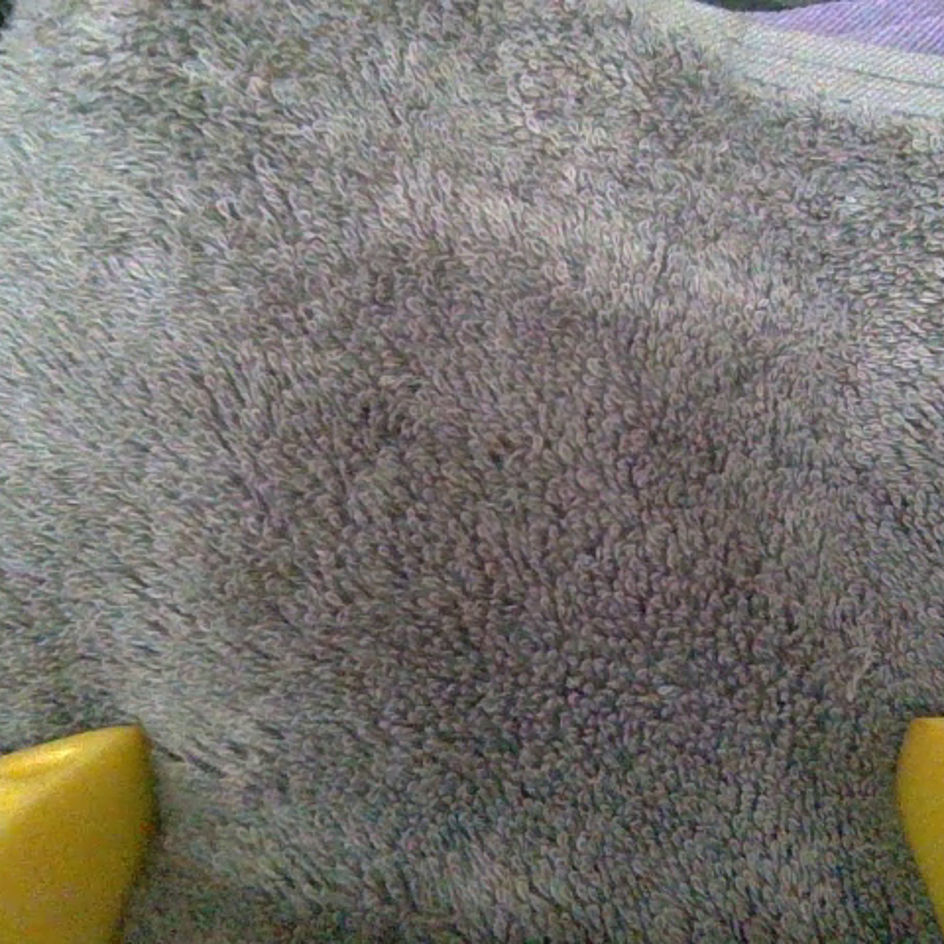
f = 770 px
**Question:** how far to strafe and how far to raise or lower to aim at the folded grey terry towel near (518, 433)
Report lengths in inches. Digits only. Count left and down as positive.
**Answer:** (0.1, -1.3)

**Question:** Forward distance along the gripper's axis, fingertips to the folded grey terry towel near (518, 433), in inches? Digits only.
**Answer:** 0.9

